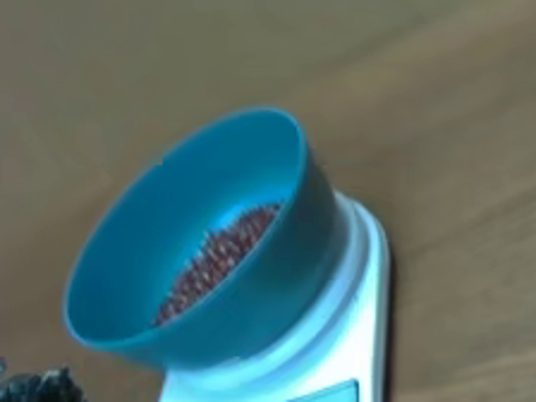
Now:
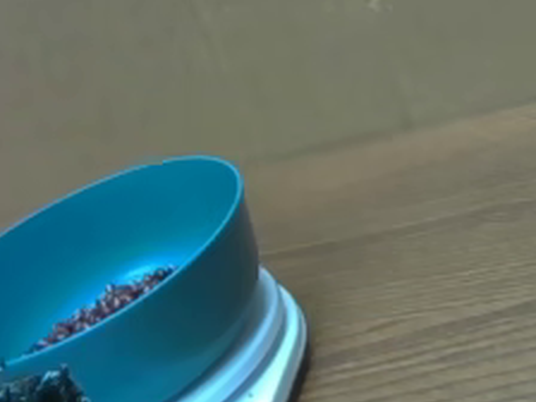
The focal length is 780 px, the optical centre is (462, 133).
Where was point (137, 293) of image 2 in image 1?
[236, 240]
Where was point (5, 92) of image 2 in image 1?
[42, 74]
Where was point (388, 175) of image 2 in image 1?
[415, 74]
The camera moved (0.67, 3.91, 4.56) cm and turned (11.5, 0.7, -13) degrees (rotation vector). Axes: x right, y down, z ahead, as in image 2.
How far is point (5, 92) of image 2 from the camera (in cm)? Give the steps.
In image 1: (42, 74)
Lens distortion: small
With the camera's turn undone = (42, 74) rotated by (-11.5, -0.7, 13) degrees = (39, 135)
Parallax in y = 135 - 92 = 43 px
Pixels from centre = 135 - 133 = 2 px
Depth = (focal length * move down - pixels from centre * move ahead) / parallax = (780 * 3.91 - 2 * 4.56) / 43 = (3049.8 - 9.12) / 43 = 3040.68 / 43 = 70.7 cm
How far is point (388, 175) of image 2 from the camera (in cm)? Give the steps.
In image 1: (415, 74)
Lens distortion: small
With the camera's turn undone = (415, 74) rotated by (-11.5, -0.7, 13) degrees = (402, 220)
Parallax in y = 220 - 175 = 45 px
Pixels from centre = 220 - 133 = 87 px
Depth = (focal length * move down - pixels from centre * move ahead) / parallax = (780 * 3.91 - 87 * 4.56) / 45 = (3049.8 - 396.72) / 45 = 2653.08 / 45 = 59.0 cm
